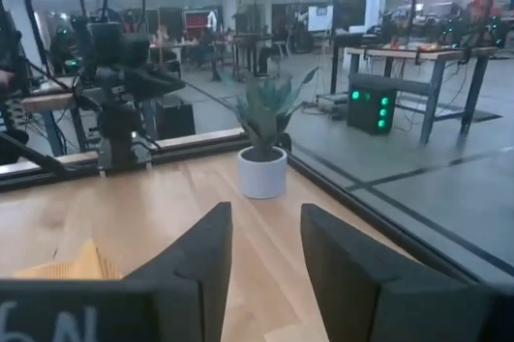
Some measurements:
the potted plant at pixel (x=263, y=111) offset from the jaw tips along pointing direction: 0.415m.
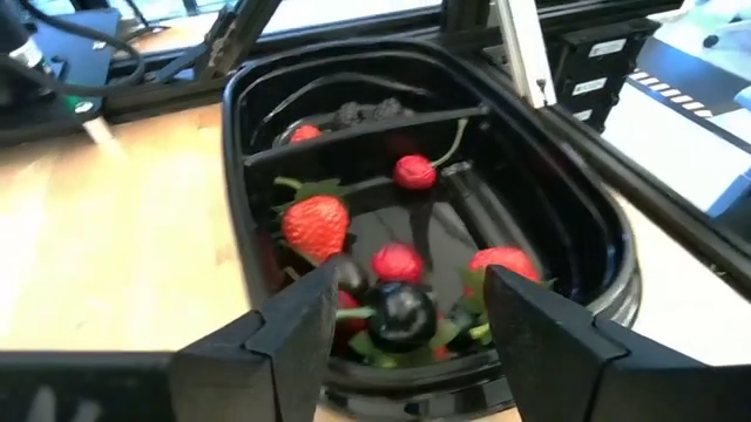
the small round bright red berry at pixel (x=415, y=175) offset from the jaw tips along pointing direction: 0.120m.
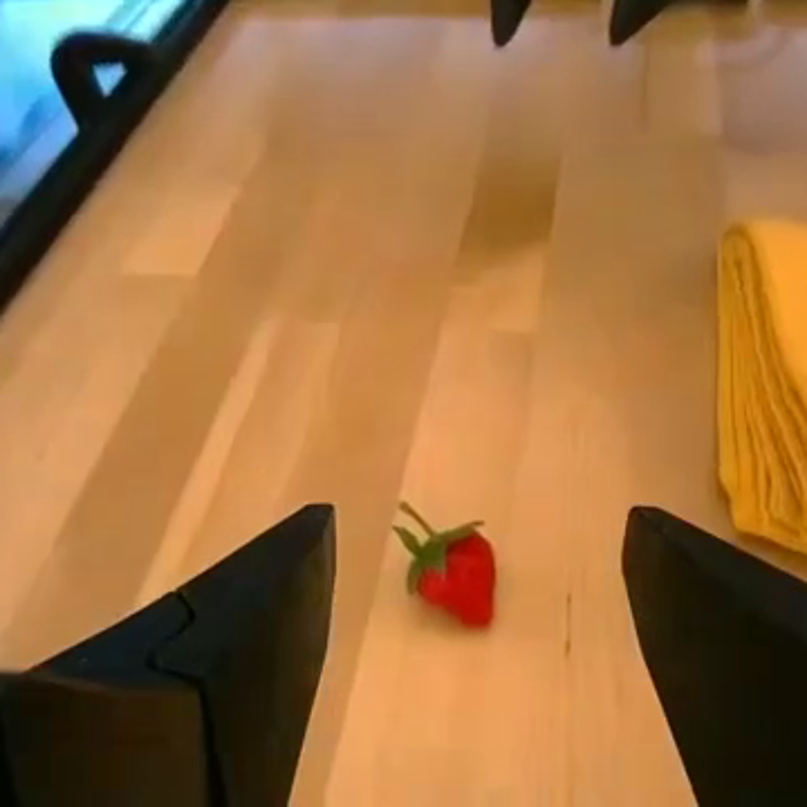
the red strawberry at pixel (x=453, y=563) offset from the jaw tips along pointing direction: 0.137m.
